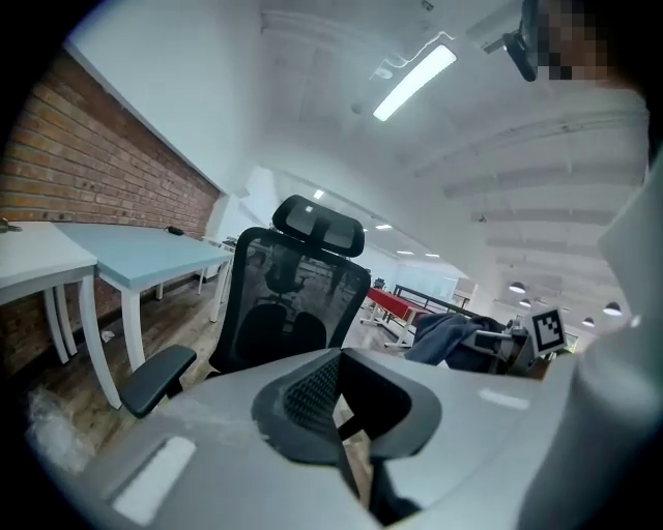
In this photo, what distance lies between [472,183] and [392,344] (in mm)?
3663

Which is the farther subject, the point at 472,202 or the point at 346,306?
the point at 472,202

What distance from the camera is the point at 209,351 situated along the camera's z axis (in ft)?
3.210

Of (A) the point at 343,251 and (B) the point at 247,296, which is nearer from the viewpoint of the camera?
(B) the point at 247,296

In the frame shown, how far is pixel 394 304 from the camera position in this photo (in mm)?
2443

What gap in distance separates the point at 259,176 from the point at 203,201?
1.196m

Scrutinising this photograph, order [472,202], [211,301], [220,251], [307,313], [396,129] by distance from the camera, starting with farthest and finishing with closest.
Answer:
[472,202]
[396,129]
[211,301]
[220,251]
[307,313]

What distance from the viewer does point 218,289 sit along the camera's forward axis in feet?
4.336

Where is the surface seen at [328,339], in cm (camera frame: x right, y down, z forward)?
(-3.2, 25.7, 57.2)

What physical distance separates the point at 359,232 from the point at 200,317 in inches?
69.89

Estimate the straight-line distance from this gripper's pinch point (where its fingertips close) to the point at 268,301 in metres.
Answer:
0.465

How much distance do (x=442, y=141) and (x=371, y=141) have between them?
129.8cm

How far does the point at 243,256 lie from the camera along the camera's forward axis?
481mm

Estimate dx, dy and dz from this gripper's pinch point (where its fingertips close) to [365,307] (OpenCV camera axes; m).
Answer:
(0.772, 0.969, 4.207)

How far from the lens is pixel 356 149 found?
2497 millimetres

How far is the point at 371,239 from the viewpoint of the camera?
537.2 centimetres

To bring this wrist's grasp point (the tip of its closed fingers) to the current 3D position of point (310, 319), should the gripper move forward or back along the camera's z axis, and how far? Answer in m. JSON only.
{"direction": "forward", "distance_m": 0.445}

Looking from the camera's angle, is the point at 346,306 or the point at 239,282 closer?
the point at 239,282

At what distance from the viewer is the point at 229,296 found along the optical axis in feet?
1.495

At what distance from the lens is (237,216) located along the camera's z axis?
281.8cm

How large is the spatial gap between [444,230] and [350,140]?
3.027 meters

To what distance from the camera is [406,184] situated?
9.641 ft

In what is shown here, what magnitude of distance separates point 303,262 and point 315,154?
2631 millimetres

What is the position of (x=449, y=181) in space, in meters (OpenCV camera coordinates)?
(2.556, -2.069, 2.866)

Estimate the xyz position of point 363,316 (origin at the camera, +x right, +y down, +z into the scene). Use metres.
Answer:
(0.608, 1.057, 3.616)

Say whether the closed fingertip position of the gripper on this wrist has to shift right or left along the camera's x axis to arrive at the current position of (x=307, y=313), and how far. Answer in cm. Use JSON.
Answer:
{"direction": "left", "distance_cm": 11.7}

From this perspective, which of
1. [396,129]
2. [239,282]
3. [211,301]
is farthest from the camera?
[396,129]
